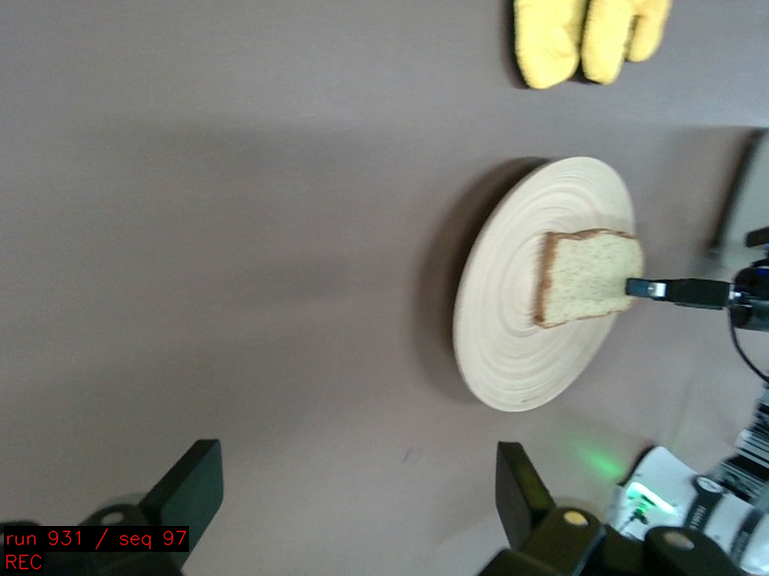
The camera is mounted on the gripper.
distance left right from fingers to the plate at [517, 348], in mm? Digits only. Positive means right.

164

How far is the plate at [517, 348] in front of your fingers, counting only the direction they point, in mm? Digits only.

391

